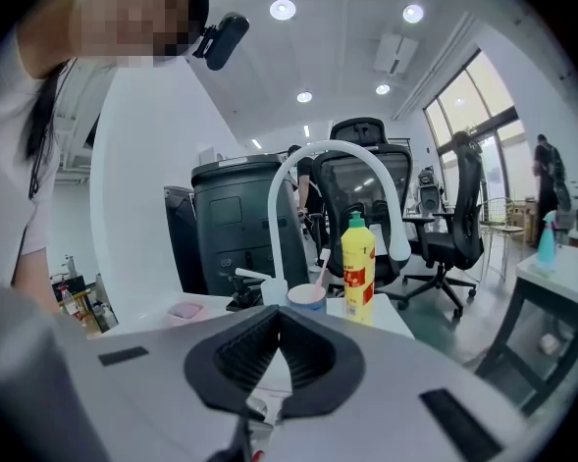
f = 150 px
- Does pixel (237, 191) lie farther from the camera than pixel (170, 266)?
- yes
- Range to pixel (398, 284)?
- Somewhere near 106.8cm.
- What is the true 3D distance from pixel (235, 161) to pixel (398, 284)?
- Close to 148.1cm.
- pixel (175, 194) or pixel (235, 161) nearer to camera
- It's pixel (235, 161).
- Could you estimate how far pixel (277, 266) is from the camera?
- Somewhere near 27.4cm.
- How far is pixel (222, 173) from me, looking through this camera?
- Somewhere near 61.4cm.
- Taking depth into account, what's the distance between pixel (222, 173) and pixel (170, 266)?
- My estimate is 44.8cm.
